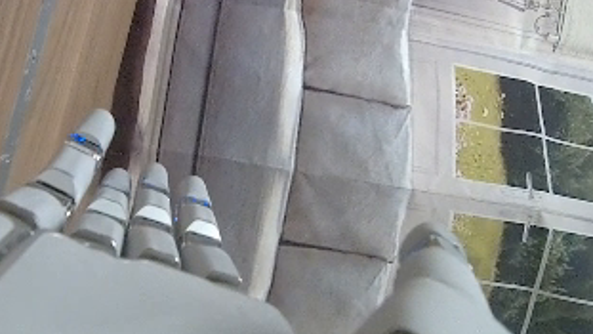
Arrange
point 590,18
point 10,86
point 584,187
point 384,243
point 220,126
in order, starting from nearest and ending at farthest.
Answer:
point 10,86
point 220,126
point 384,243
point 584,187
point 590,18

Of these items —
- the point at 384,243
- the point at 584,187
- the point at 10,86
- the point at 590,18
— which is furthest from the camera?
the point at 590,18

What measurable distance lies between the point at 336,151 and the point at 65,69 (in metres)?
0.34

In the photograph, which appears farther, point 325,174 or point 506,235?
point 506,235

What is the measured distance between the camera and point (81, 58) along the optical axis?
34.0cm

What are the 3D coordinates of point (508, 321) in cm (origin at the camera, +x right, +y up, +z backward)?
(26.8, -18.6, -61.5)

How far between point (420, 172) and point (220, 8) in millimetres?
322

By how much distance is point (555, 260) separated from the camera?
1.988 feet

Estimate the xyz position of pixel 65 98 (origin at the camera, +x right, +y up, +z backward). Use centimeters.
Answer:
(-19.1, 5.3, -32.1)

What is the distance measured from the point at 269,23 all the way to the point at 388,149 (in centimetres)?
21.3

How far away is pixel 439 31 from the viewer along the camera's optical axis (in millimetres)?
633

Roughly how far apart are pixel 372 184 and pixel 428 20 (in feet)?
0.79

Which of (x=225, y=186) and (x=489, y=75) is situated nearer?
(x=225, y=186)

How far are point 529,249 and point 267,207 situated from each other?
338mm

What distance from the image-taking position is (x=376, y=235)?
565 millimetres

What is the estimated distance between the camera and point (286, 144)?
53.3 centimetres

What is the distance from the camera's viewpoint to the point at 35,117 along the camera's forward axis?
26.7cm

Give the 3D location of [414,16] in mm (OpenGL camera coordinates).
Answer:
(158, 195, -624)

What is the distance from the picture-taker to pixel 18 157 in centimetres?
25.5

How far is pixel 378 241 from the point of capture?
1.859 feet

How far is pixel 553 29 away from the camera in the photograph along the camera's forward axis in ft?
2.24

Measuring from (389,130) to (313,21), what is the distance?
6.57 inches

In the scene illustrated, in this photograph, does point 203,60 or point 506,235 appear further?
point 506,235
